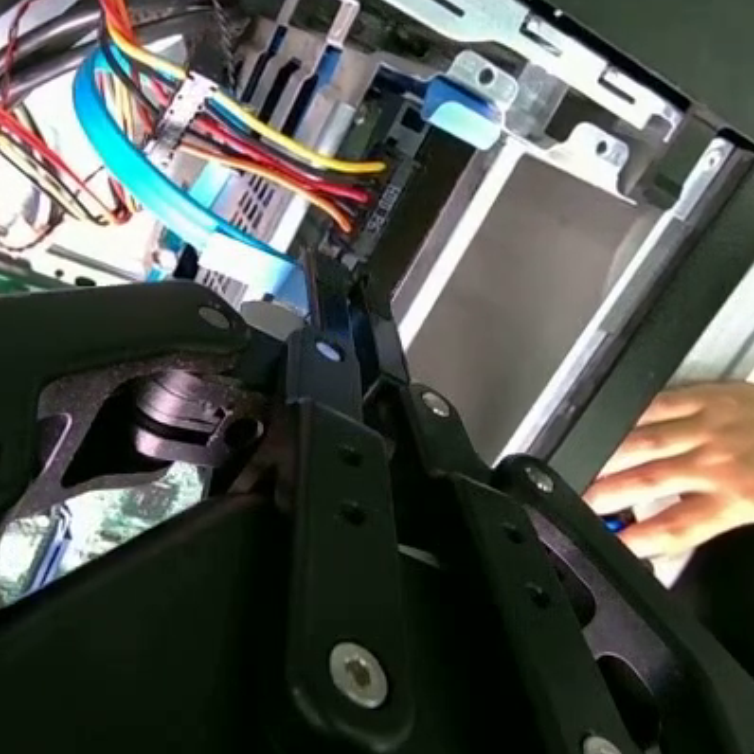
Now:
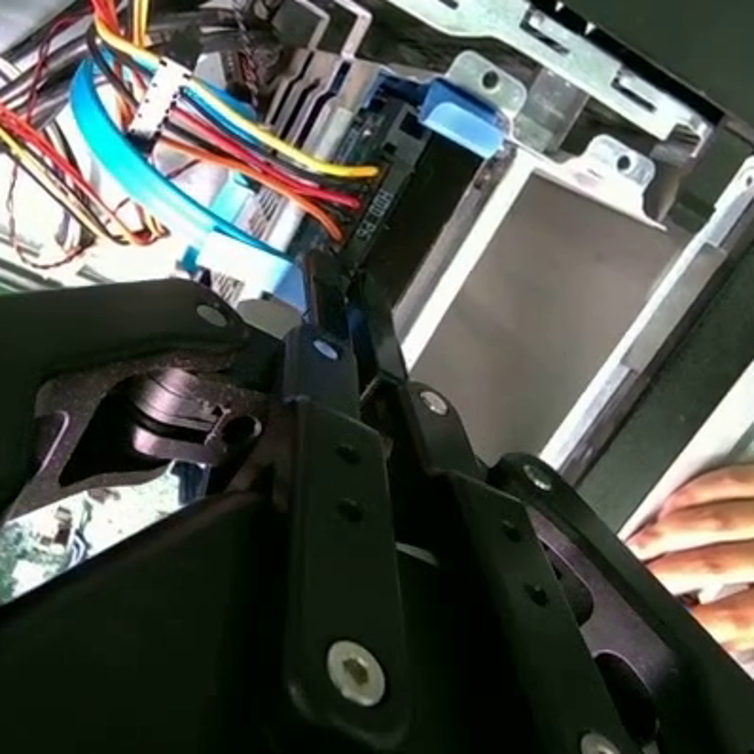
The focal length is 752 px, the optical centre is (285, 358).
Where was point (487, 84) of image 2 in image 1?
[483, 80]
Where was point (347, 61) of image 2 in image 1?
[334, 47]
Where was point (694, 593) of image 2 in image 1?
[630, 508]
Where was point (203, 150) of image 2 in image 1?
[217, 152]
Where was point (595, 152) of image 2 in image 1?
[577, 138]
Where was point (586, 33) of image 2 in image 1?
[578, 36]
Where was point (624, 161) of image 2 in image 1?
[602, 146]
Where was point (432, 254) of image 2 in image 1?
[429, 237]
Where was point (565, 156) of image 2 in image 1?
[549, 141]
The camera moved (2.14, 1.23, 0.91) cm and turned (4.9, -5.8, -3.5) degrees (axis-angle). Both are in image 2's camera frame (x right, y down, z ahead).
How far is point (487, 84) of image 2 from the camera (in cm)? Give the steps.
In image 1: (483, 80)
Lens distortion: small
Corrected for the turn = (483, 80) rotated by (-4.9, 5.8, 3.5) degrees = (575, 158)
Shift in x = 575 - 487 = 88 px
Pixels from centre = 575 - 285 = 290 px
Depth = (focal length · move right - pixels from centre · move ahead) / shift = (752 · 2.14 - 290 · 0.91) / 88 = (1609.28 - 263.9) / 88 = 1345.38 / 88 = 15.3 cm
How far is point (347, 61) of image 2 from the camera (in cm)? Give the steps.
In image 1: (334, 47)
Lens distortion: small
Corrected for the turn = (334, 47) rotated by (-4.9, 5.8, 3.5) degrees = (425, 122)
Shift in x = 425 - 347 = 78 px
Pixels from centre = 425 - 285 = 140 px
Depth = (focal length · move right - pixels from centre · move ahead) / shift = (752 · 2.14 - 140 · 0.91) / 78 = (1609.28 - 127.4) / 78 = 1481.88 / 78 = 19.0 cm
